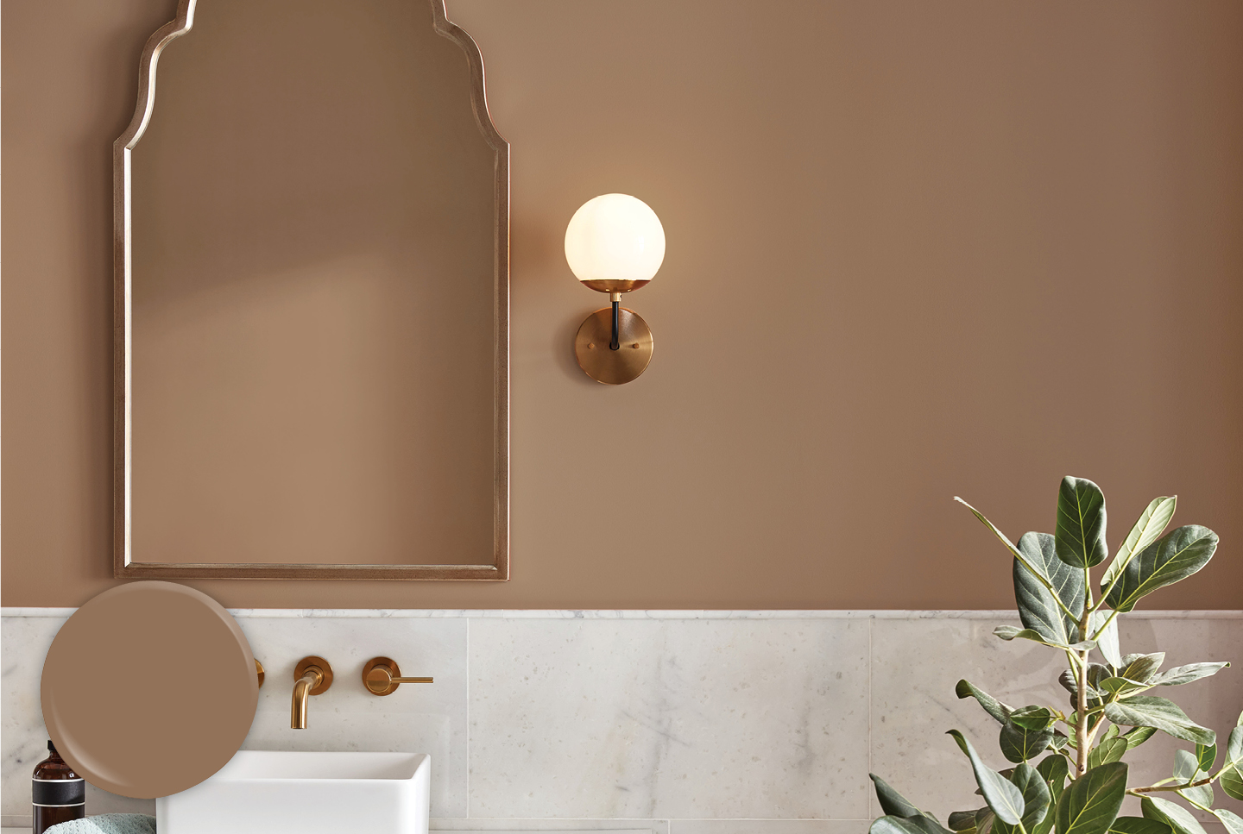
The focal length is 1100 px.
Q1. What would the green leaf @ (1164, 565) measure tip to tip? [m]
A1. 0.16 m.

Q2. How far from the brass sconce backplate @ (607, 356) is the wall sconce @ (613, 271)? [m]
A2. 0.15 m.

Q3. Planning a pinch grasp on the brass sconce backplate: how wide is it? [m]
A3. 0.12 m.

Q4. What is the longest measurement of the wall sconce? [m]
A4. 0.28 m.

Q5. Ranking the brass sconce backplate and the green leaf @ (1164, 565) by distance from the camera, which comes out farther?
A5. The brass sconce backplate.

